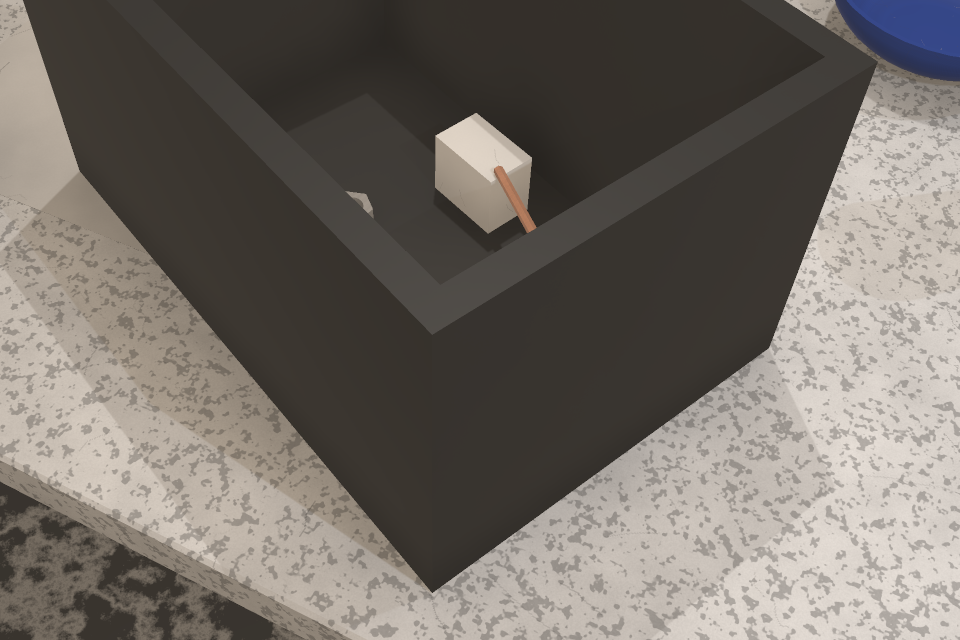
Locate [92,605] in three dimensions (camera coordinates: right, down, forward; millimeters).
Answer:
(-441, 325, 1319)

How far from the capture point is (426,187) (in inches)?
23.61

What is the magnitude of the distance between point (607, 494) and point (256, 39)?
0.987 ft

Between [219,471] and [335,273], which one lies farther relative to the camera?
[219,471]

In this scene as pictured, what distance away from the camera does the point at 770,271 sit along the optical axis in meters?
0.479

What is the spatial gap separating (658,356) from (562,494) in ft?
0.248

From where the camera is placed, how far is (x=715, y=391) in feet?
1.738

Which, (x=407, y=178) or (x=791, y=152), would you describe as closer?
(x=791, y=152)

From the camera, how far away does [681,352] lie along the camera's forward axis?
1.550 ft

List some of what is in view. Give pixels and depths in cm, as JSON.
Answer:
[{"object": "block", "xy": [475, 174], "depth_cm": 56.0}]

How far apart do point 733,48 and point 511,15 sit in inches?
5.61

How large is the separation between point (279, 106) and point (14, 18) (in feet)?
0.587

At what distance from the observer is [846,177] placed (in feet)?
2.030

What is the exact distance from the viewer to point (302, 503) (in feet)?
1.599

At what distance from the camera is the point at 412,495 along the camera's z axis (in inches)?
16.56

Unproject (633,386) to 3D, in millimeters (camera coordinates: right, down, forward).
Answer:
(61, 26, 462)

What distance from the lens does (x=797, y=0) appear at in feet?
2.341
